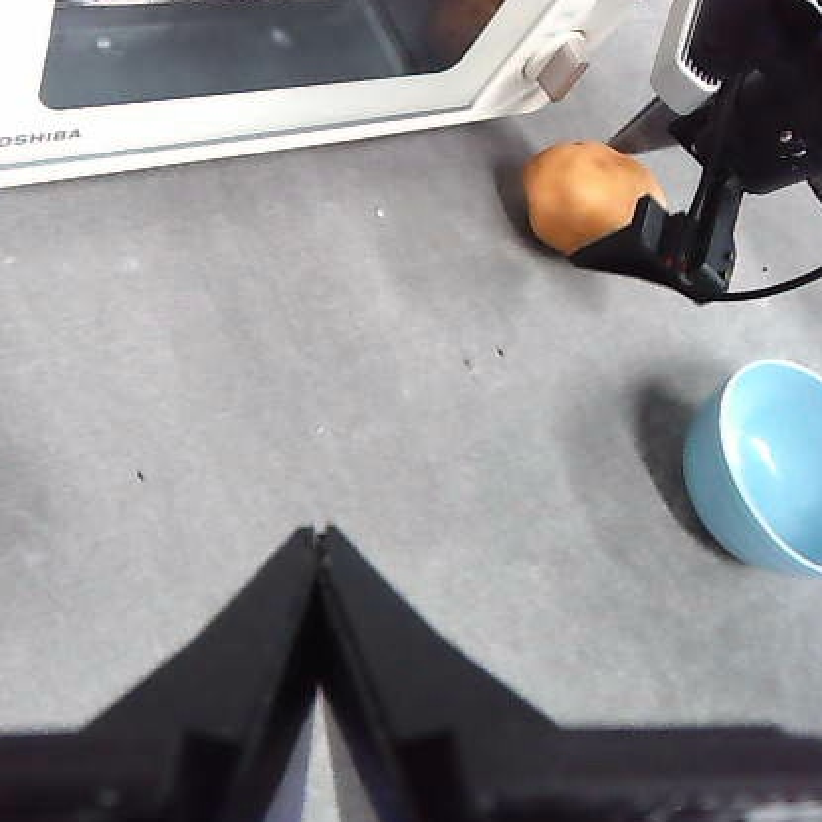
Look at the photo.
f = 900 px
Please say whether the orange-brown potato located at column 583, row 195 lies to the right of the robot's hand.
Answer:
yes
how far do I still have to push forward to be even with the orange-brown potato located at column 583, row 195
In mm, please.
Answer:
roughly 400 millimeters
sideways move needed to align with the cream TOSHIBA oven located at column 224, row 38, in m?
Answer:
0.049 meters left
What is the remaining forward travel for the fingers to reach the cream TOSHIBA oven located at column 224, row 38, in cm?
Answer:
roughly 39.5 centimeters
